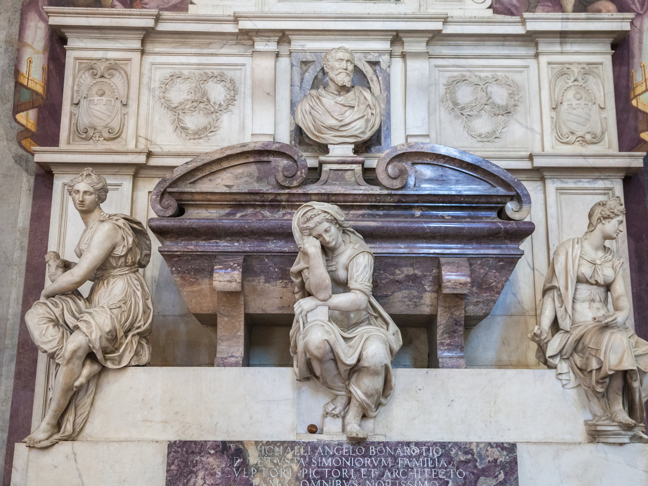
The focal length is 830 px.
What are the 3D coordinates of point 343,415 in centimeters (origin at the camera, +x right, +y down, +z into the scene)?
(14, 118, 567)

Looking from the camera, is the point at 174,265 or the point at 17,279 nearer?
the point at 174,265

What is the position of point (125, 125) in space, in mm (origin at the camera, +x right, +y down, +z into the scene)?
(-1893, -1125, 7957)

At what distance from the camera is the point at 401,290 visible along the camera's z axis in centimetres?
658

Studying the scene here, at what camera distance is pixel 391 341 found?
5782mm

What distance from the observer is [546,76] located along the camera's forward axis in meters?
8.11

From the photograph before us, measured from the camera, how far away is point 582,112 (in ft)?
26.3

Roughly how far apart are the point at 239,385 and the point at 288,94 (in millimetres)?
3303

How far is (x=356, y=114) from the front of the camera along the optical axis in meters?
7.47

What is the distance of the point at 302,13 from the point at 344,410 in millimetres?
4142

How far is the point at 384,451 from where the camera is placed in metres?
5.56

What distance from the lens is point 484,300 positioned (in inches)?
261

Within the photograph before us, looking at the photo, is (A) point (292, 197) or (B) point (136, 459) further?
(A) point (292, 197)

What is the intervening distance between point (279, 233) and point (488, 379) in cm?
193

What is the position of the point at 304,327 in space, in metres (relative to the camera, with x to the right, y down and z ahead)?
(-0.13, 0.58, 5.67)

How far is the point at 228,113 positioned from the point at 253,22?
910 mm

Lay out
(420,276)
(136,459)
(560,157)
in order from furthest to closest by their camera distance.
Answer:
(560,157) → (420,276) → (136,459)

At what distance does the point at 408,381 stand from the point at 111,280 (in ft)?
7.53

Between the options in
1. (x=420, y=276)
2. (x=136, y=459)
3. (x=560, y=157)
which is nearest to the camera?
(x=136, y=459)

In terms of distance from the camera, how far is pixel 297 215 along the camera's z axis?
5.91 m

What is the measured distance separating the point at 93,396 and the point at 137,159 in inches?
105

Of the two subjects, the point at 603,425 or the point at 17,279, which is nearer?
the point at 603,425

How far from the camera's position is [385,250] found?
6457mm
